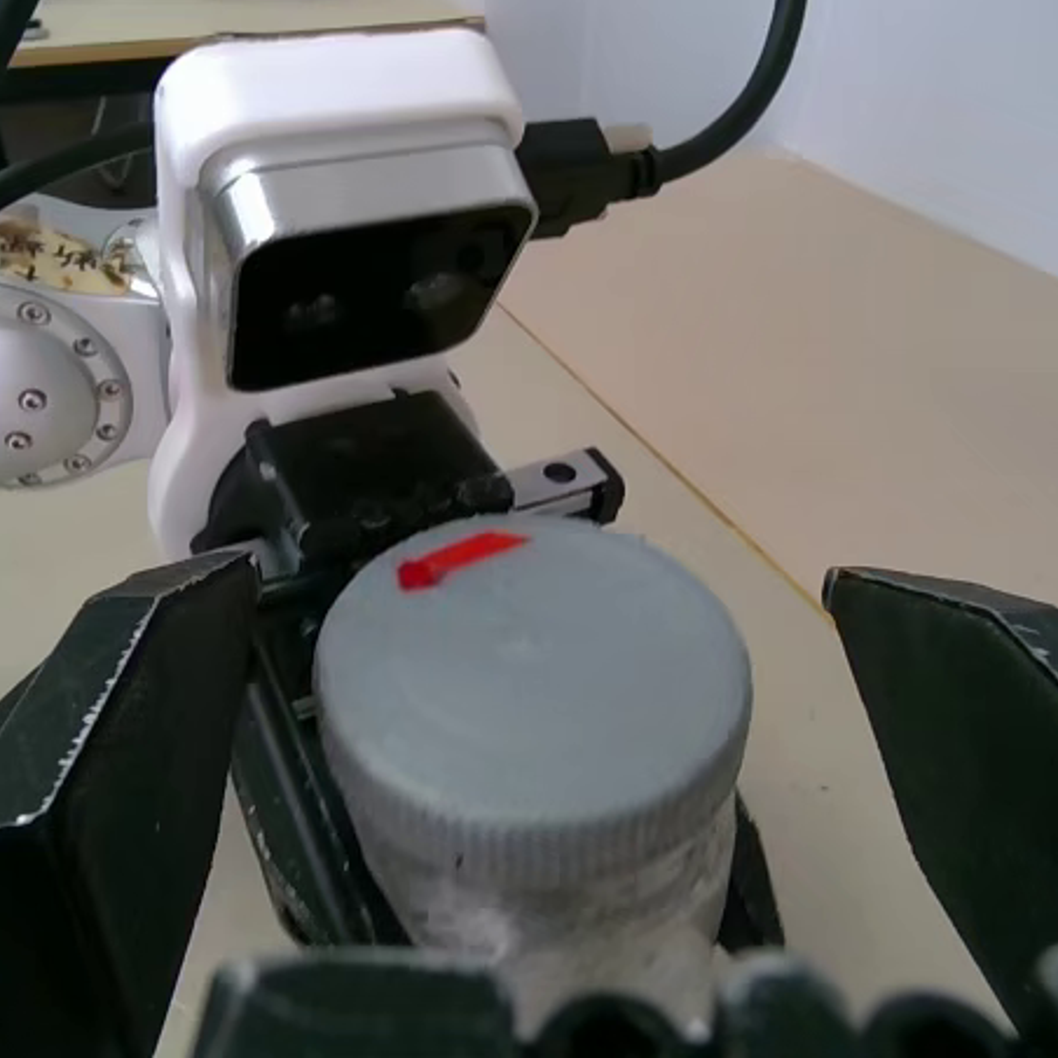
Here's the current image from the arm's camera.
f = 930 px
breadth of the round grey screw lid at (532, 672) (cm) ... 4.6
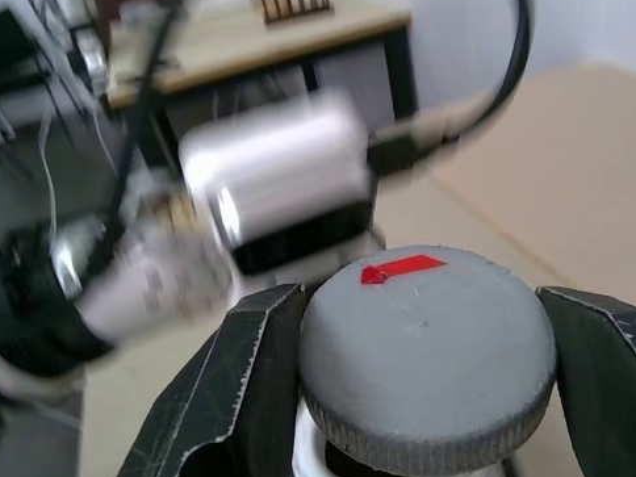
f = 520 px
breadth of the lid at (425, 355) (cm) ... 4.2
